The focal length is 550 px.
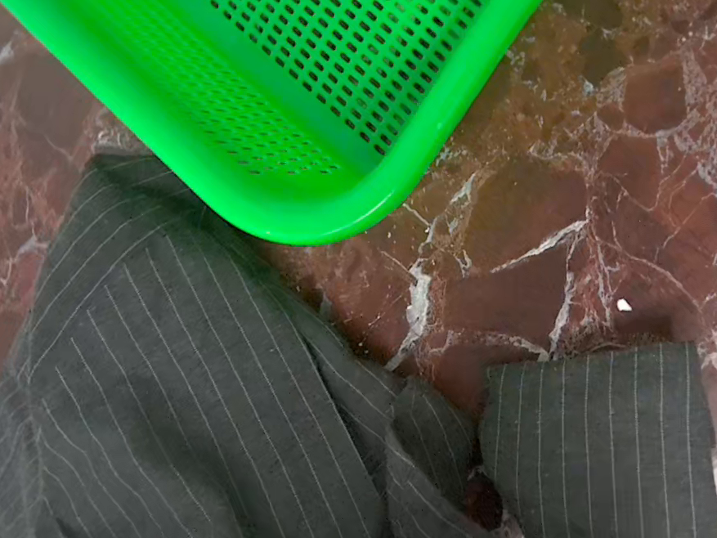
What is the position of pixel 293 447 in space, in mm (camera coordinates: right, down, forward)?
(-31, 90, 315)

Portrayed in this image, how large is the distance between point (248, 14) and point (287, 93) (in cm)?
5.4

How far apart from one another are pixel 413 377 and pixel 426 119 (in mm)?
152

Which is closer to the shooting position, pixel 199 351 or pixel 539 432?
pixel 539 432

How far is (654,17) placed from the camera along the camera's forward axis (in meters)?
0.256

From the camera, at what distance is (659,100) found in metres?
0.255

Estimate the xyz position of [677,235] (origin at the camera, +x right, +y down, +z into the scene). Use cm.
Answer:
(16.1, -1.6, 25.1)

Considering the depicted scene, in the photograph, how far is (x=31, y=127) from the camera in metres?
0.456

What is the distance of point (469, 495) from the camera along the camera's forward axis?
30.4 cm

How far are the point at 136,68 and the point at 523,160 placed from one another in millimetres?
191

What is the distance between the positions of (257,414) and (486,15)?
0.226 meters

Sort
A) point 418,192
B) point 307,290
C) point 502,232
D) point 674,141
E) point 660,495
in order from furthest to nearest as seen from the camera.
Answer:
point 307,290, point 418,192, point 502,232, point 674,141, point 660,495

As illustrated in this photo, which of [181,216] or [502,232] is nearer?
[502,232]

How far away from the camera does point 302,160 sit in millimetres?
304

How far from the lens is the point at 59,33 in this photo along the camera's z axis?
29.6 cm

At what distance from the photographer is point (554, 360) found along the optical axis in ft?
0.863

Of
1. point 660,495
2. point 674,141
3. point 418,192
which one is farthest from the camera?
point 418,192

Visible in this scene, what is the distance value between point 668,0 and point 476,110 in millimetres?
112

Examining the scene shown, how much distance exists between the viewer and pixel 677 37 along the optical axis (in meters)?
0.250

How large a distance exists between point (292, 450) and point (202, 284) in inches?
3.78

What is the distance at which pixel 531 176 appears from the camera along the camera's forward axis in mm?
287

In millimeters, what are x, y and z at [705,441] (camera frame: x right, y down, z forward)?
(157, 74, 221)
